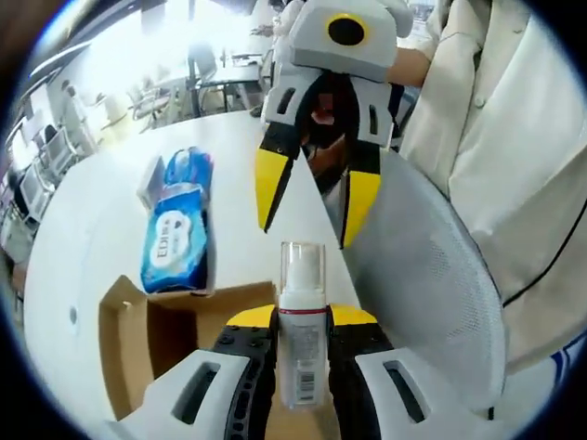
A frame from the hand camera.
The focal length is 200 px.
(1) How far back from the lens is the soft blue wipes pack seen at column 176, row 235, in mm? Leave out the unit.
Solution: 274
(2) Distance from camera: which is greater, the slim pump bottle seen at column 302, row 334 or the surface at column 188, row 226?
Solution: surface at column 188, row 226
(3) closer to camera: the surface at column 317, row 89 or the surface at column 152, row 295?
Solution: surface at column 317, row 89
